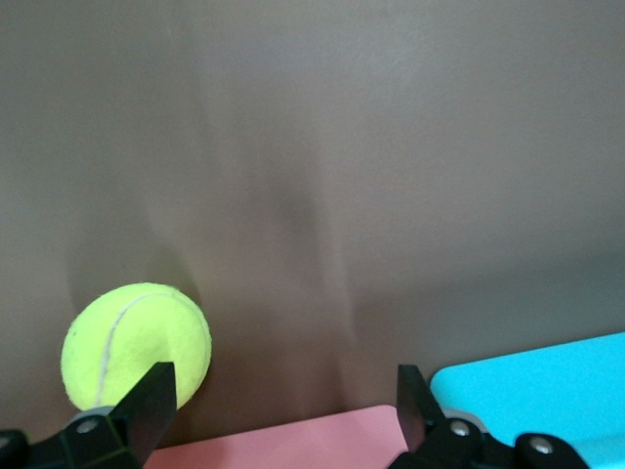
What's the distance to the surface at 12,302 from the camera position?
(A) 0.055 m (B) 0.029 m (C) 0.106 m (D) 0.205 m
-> D
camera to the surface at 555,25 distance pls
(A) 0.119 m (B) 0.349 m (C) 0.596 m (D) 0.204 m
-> D
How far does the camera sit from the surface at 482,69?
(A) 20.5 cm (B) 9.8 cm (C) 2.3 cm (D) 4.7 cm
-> A
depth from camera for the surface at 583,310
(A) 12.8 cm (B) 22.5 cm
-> B
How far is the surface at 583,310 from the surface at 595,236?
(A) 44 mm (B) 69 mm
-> A
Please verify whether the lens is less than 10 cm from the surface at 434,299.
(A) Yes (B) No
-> B
